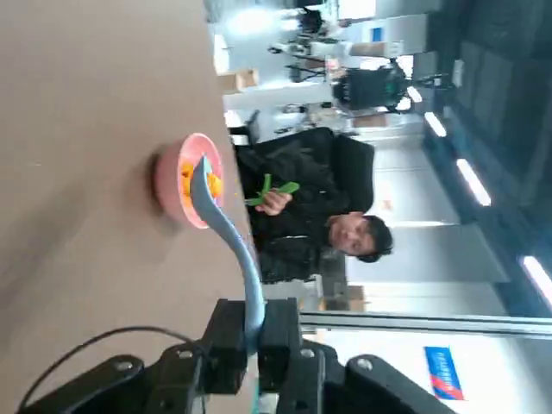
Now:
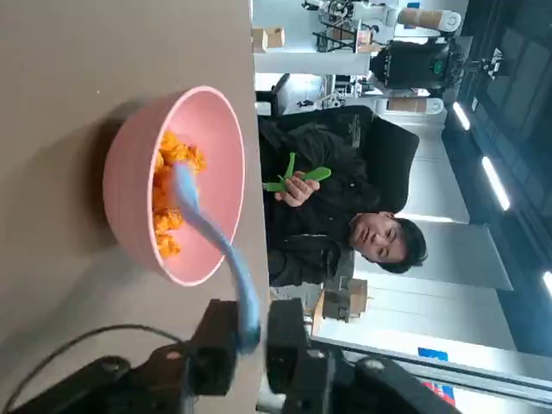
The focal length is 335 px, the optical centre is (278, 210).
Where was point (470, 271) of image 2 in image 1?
[465, 269]
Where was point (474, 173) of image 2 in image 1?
[453, 176]
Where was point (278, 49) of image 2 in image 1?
[250, 88]
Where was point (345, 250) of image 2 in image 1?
[324, 247]
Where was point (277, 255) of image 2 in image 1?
[266, 256]
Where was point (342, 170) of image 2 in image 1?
[312, 181]
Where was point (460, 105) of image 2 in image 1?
[433, 114]
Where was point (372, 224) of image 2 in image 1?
[344, 223]
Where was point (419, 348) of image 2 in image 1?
[424, 347]
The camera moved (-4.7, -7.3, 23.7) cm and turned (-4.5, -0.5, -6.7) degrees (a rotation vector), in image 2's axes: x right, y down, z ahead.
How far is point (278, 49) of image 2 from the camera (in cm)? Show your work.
Match in image 1: (250, 88)
Lens distortion: small
Corrected for the turn = (250, 88) rotated by (4.5, 0.5, 6.7) degrees = (269, 55)
Shift in x = 269 - 278 = -9 px, too small to triangulate
Estimated depth ~ 211.2 cm
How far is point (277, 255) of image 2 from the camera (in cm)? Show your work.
Match in image 1: (266, 256)
Lens distortion: small
Corrected for the turn = (266, 256) rotated by (4.5, 0.5, 6.7) degrees = (265, 228)
Shift in y = 228 - 255 = -27 px
Pixels from centre = 228 - 210 = 18 px
Depth = (focal length * move down - pixels from centre * move ahead) / shift = (335 * (-7.3) - 18 * 23.7) / (-27) = (-2445.5 - 426.6) / (-27) = -2872.1 / (-27) = 106.4 cm
